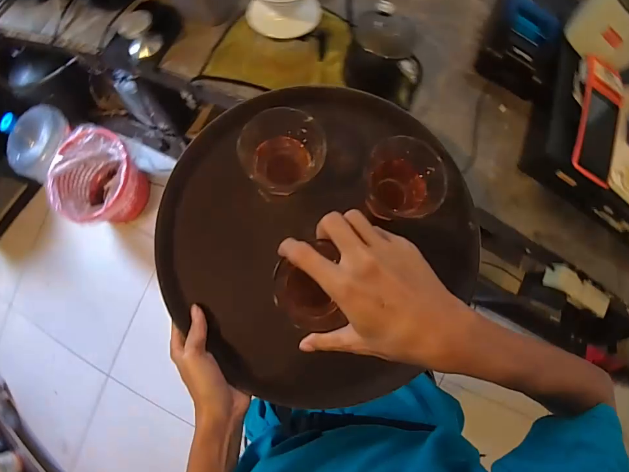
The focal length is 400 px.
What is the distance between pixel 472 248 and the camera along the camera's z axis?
0.415 m

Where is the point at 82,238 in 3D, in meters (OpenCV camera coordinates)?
(-1.007, 0.002, 1.527)

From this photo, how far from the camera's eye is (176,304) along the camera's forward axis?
38.7 centimetres

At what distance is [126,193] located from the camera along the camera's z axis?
1.232 m

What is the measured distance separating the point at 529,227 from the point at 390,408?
14.93 inches

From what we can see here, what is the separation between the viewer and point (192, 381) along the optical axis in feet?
1.157

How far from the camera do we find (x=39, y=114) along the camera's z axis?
45.40 inches

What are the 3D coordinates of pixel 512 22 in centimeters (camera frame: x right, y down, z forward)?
(36.0, -38.0, 57.2)

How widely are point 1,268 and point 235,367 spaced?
1.756 m

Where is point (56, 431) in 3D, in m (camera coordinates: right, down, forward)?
(-1.144, 0.880, 1.356)

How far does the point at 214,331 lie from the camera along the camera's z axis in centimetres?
39.7

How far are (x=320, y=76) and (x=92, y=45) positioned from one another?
45.5 centimetres

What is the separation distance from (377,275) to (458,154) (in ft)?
1.355

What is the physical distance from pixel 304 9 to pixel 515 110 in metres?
0.404

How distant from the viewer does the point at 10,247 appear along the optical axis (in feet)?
4.813

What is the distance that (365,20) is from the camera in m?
0.491

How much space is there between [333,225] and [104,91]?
160.6cm

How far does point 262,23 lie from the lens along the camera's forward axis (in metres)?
0.527
